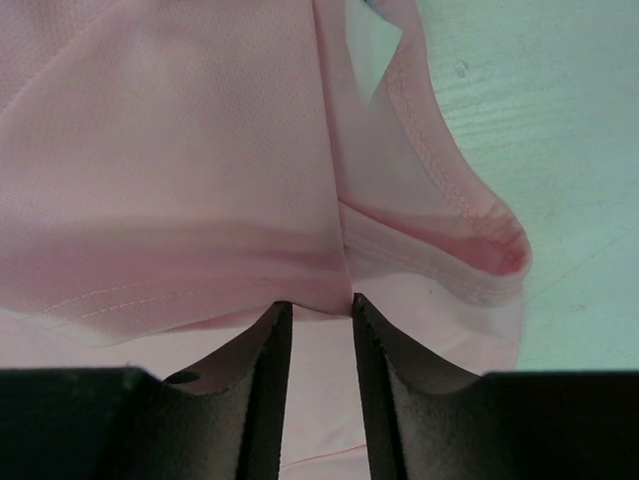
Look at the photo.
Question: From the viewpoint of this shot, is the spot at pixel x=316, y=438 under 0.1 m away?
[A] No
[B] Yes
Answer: [A] No

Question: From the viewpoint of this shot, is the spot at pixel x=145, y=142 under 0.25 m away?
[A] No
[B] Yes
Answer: [B] Yes

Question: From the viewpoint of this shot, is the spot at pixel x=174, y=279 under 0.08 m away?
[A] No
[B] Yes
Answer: [A] No

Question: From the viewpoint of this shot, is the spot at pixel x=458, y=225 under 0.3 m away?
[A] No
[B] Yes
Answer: [B] Yes

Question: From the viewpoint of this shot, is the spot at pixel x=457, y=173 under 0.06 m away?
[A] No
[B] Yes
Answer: [A] No

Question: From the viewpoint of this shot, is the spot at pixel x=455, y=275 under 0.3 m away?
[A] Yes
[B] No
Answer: [A] Yes

